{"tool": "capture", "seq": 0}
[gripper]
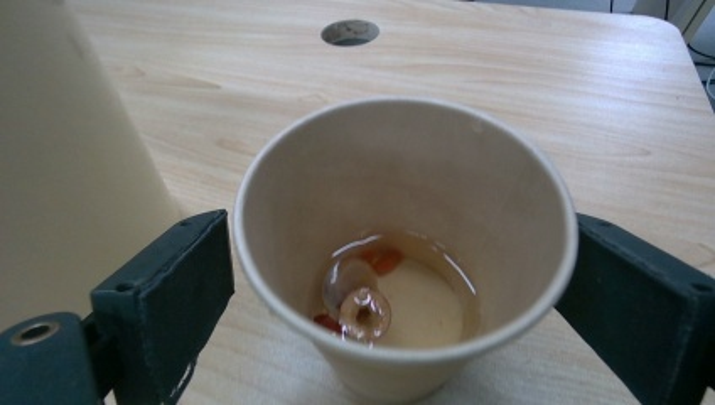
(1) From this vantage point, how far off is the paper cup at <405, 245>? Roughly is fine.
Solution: 15 centimetres.
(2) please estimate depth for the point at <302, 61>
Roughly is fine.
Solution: 28 centimetres.
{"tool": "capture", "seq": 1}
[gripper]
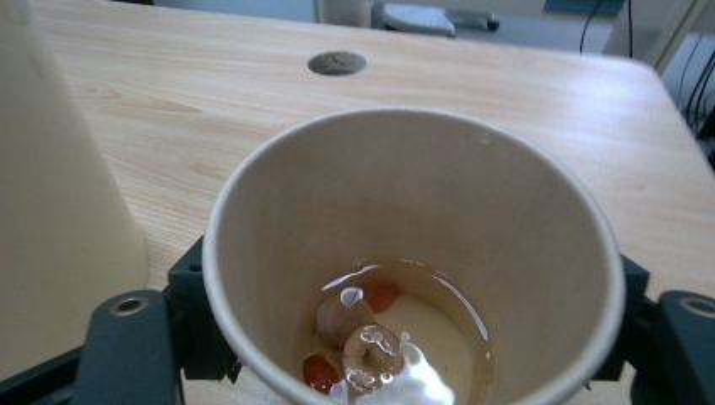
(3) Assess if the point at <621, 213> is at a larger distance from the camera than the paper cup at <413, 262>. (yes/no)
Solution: Yes.
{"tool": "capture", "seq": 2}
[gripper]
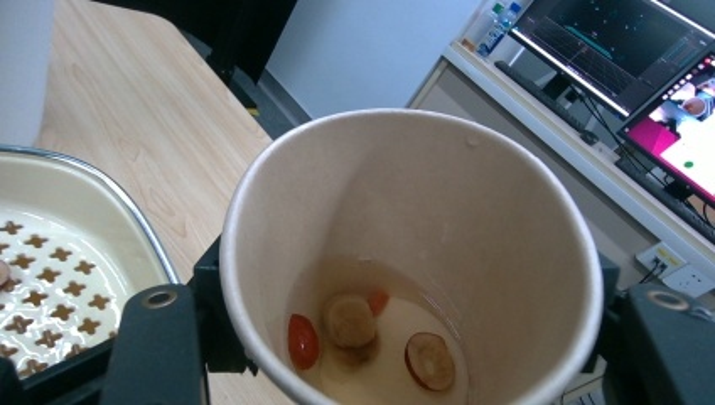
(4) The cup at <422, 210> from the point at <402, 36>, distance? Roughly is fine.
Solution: 147 centimetres.
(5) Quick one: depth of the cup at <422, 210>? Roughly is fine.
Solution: 12 centimetres.
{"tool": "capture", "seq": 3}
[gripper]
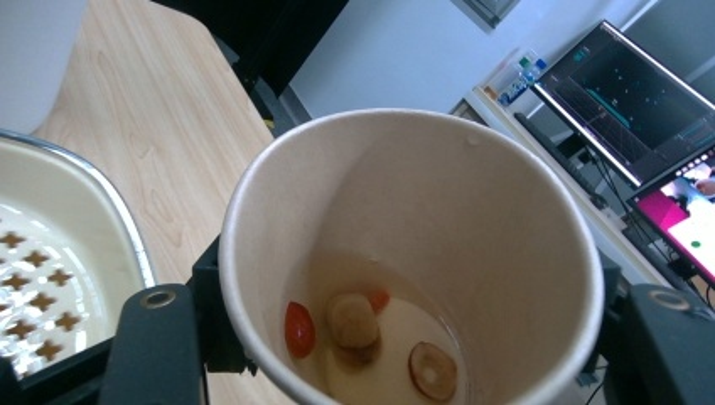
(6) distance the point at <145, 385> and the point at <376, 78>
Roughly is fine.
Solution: 162 centimetres.
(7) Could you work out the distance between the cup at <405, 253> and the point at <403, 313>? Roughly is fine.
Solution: 2 centimetres.
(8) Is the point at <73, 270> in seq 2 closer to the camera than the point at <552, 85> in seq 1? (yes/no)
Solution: Yes.
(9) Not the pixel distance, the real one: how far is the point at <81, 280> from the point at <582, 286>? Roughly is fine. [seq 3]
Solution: 17 centimetres.
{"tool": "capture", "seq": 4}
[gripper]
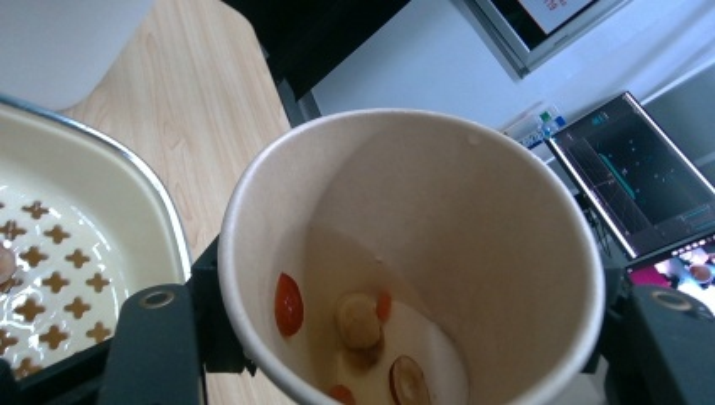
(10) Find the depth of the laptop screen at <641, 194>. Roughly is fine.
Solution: 145 centimetres.
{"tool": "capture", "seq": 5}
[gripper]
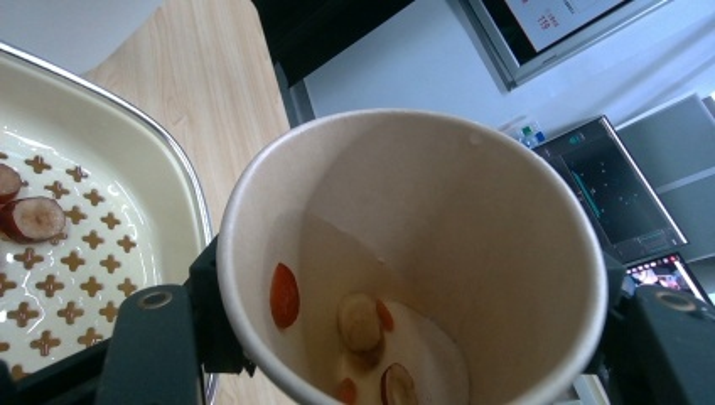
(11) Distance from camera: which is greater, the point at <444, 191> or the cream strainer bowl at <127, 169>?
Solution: The cream strainer bowl at <127, 169>.
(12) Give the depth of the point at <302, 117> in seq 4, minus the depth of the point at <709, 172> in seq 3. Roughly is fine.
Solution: 52 centimetres.
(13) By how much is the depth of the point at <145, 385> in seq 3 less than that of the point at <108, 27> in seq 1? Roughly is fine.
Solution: 33 centimetres.
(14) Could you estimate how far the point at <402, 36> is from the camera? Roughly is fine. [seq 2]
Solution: 142 centimetres.
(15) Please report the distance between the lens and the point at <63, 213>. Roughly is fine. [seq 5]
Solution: 13 centimetres.
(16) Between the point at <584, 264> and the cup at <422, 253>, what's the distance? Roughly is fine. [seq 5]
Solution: 6 centimetres.
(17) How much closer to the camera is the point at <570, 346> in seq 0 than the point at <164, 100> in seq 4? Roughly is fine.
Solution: 22 centimetres.
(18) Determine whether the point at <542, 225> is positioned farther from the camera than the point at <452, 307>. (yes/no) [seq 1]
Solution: No.
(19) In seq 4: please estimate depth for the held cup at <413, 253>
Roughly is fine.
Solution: 12 centimetres.
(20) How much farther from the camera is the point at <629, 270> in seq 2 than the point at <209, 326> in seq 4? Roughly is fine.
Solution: 106 centimetres.
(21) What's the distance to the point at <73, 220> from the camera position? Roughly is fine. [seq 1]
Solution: 11 centimetres.
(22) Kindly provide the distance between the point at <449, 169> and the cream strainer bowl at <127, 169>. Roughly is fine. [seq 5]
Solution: 13 centimetres.
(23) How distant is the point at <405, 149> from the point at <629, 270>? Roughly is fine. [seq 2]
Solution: 135 centimetres.
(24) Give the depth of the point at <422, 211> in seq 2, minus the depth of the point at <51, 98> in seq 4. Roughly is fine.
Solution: -13 centimetres.
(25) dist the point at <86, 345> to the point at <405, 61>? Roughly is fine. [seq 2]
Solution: 147 centimetres.
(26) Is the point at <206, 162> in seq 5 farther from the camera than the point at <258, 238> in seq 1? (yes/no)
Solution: Yes.
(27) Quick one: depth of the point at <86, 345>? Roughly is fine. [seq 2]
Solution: 14 centimetres.
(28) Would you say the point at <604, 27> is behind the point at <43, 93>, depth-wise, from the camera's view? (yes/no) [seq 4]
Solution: Yes.
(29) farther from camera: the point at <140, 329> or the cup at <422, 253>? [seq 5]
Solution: The cup at <422, 253>.
